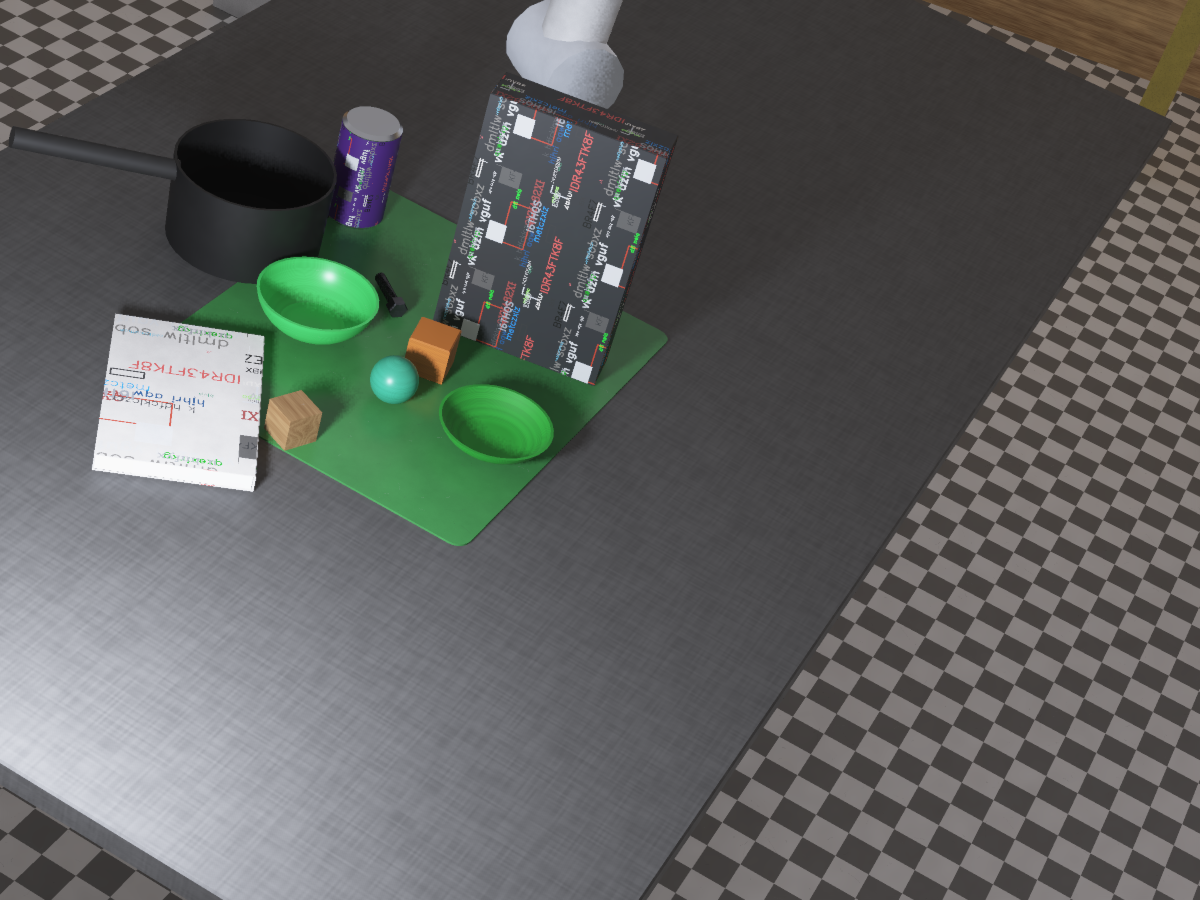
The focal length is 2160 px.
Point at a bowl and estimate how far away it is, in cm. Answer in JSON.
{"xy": [316, 299], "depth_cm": 225.3}
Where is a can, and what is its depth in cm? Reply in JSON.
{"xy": [364, 166], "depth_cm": 232.6}
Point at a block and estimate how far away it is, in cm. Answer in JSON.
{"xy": [292, 420], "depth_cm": 204.7}
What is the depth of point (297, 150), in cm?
233.1
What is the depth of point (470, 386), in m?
2.17
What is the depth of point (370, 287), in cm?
223.5
